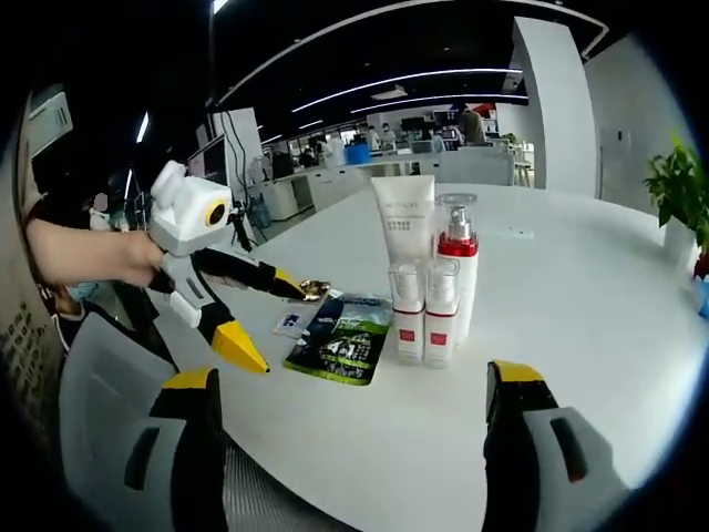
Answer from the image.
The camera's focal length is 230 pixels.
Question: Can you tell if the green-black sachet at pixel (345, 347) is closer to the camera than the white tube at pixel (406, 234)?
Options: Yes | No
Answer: No

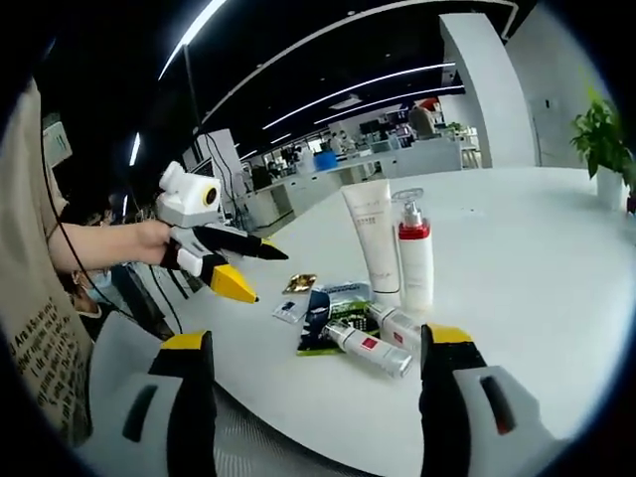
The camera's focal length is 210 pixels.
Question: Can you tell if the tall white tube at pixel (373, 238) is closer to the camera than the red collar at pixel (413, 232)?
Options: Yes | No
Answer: No

